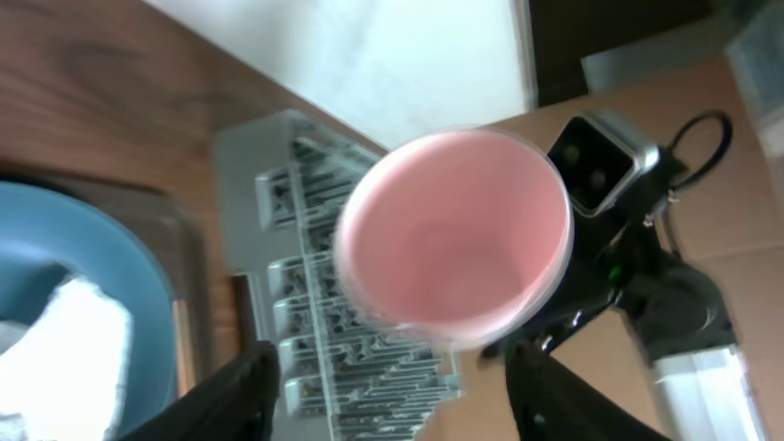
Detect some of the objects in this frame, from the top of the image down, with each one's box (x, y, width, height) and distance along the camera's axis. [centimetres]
dark gray tray: [0, 164, 212, 230]; 37.6 cm
blue bowl: [0, 181, 176, 255]; 25.7 cm
white cloth: [0, 278, 132, 163]; 24.4 cm

